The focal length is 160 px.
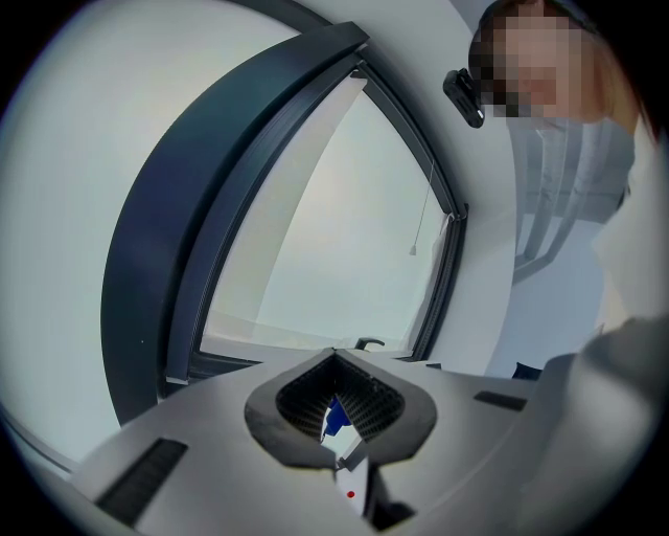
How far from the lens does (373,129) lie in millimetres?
357

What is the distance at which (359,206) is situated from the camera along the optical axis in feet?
1.213

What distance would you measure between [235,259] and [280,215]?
0.110 metres

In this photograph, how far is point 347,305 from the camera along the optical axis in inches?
15.84

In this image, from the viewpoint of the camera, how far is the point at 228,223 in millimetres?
159

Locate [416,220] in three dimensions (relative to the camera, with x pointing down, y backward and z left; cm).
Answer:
(-18.4, -53.3, -31.2)

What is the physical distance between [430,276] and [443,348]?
0.331 metres

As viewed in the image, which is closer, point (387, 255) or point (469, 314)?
point (387, 255)

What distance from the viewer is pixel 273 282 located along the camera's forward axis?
0.929 feet

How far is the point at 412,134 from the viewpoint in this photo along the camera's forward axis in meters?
0.381

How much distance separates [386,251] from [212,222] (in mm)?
425

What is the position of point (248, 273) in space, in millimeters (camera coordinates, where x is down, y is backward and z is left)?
(7, -254, 146)

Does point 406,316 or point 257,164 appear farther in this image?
point 406,316

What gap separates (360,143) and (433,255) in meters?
0.567

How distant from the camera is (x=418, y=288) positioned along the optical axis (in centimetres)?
62.7

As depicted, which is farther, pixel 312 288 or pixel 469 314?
pixel 469 314

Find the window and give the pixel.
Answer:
(332, 251)

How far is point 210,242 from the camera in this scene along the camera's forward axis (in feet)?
0.496
